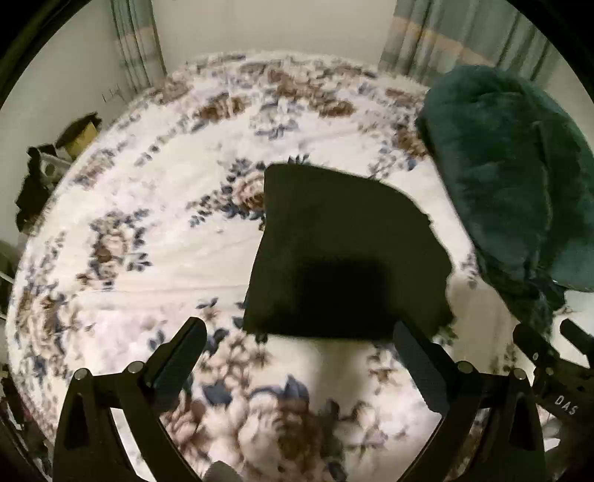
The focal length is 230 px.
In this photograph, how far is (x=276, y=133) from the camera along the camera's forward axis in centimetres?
39.0

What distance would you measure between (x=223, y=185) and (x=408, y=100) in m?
0.635

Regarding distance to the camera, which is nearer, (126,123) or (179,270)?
(179,270)

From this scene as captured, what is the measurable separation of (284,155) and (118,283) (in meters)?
0.328

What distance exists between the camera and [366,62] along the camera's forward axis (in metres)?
0.737

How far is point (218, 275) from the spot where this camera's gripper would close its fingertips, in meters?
0.164

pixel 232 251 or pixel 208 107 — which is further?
pixel 208 107

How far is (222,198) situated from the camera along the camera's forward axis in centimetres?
31.4

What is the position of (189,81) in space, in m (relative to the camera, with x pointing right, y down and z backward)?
(-0.351, -0.553, -0.526)

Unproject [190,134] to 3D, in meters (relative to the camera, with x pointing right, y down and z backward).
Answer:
(-0.216, -0.235, -0.381)

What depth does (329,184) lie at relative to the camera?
342 mm

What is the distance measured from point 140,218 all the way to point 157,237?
2.15 inches

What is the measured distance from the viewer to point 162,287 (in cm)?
24.8

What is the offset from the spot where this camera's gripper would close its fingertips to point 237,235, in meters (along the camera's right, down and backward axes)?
(-0.078, -0.056, -0.159)

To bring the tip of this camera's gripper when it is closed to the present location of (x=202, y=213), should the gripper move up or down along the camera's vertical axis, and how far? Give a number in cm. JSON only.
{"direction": "up", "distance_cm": 8.9}

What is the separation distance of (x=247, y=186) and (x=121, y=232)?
0.214 meters

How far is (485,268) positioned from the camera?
34.5 cm

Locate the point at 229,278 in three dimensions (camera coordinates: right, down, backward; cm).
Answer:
(-8.1, 3.2, -26.3)

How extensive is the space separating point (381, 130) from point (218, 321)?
486mm

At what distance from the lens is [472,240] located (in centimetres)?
36.8

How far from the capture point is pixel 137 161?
0.344m

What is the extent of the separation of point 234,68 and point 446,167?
71.9cm

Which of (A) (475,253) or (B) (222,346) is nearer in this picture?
(B) (222,346)

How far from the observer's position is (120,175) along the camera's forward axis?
0.326 metres

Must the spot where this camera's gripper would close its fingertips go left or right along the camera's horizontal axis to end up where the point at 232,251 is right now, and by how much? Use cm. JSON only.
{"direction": "left", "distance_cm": 8.1}
